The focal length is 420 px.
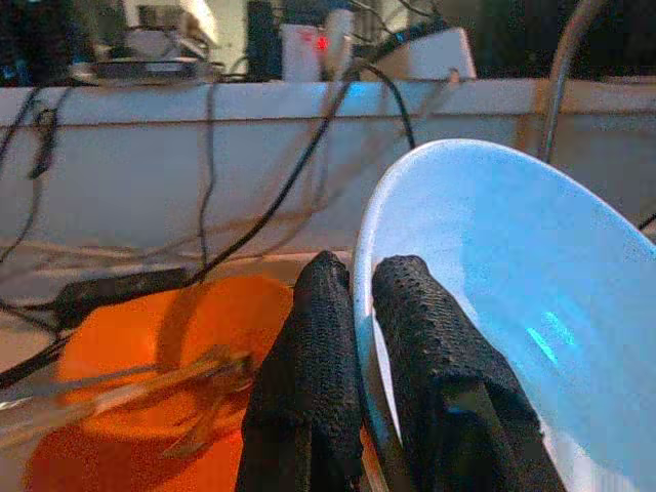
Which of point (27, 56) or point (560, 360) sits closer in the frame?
point (560, 360)

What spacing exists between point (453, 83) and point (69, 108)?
39.3 centimetres

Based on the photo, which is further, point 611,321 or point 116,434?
point 116,434

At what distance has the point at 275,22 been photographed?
484 millimetres

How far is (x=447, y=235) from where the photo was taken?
0.164 m

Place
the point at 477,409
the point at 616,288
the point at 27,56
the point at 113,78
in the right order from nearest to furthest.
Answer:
1. the point at 477,409
2. the point at 616,288
3. the point at 113,78
4. the point at 27,56

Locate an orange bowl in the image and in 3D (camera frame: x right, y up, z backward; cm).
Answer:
(115, 340), at (-17.4, -7.6, -33.9)

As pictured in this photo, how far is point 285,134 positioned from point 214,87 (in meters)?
0.087

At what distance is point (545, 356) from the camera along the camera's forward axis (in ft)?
0.569

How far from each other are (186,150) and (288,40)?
0.577 ft

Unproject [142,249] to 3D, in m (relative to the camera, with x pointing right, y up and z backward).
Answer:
(-0.219, -0.002, -0.491)

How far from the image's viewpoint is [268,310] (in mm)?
391

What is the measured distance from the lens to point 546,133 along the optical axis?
0.450 m

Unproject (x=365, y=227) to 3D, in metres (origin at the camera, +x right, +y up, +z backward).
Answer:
(0.009, 0.005, -0.099)

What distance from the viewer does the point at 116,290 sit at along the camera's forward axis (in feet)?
1.518

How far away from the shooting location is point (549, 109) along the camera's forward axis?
1.447 feet

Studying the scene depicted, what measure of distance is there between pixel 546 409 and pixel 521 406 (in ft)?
0.415

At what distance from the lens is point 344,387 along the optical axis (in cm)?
6.2
